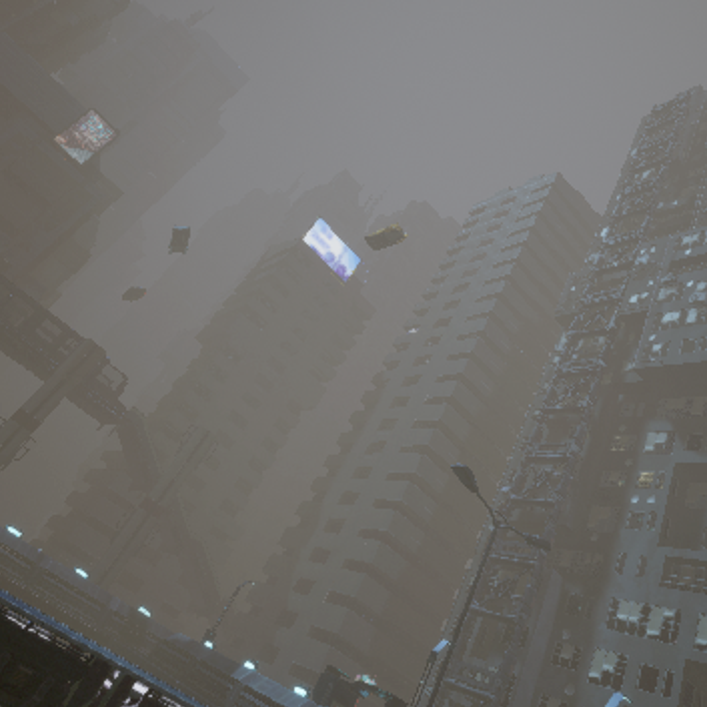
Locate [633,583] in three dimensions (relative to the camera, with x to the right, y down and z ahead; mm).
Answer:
(17623, 13960, 40412)

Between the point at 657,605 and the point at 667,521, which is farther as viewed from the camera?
the point at 667,521

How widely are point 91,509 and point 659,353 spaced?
201 feet

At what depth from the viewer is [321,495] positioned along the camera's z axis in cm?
7524

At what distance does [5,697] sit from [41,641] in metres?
1.46

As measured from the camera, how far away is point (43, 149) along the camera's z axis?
77.4 meters

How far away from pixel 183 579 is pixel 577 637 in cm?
5301

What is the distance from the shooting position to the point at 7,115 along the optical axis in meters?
78.7

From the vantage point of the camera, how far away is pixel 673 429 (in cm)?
4473

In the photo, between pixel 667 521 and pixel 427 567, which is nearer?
pixel 667 521

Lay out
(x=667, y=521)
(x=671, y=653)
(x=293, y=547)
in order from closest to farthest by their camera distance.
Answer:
(x=671, y=653)
(x=667, y=521)
(x=293, y=547)

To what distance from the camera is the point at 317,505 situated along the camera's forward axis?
73.6m

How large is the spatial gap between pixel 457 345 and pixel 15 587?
45.2 metres

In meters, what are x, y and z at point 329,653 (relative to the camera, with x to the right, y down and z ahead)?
(-1.29, 23.81, 57.54)

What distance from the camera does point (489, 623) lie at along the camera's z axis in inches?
1891

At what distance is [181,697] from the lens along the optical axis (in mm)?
21308

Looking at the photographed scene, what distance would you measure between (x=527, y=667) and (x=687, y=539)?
1274cm

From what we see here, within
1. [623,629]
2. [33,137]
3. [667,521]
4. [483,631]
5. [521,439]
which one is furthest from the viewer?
[33,137]

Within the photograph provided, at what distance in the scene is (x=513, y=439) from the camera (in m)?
72.9

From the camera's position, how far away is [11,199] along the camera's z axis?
74467 millimetres

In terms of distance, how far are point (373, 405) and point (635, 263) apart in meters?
37.1

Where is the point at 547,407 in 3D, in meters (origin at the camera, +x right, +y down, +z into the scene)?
(16.12, 4.16, 51.87)

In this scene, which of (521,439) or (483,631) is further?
(521,439)
